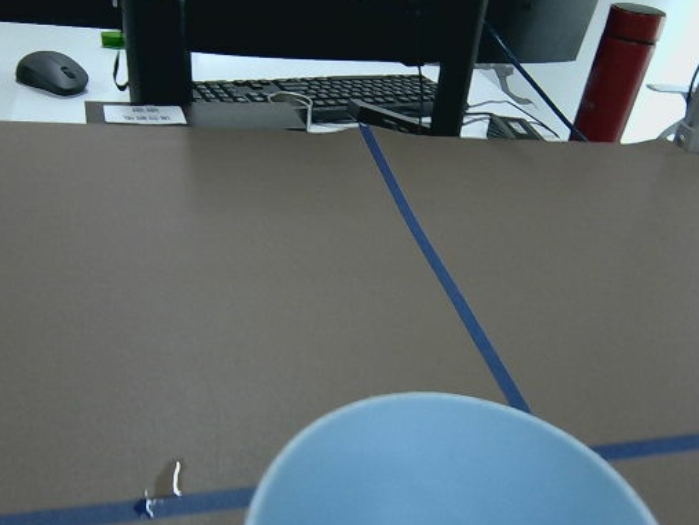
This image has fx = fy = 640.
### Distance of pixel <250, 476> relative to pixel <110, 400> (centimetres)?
It comes to 8.0 cm.

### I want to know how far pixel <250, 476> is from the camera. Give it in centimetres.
Somewhere near 27.8 cm.

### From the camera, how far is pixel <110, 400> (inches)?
That's 12.0 in.

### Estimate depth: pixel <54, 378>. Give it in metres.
Close to 0.311 m.

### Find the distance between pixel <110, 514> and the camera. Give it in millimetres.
Close to 254 mm.

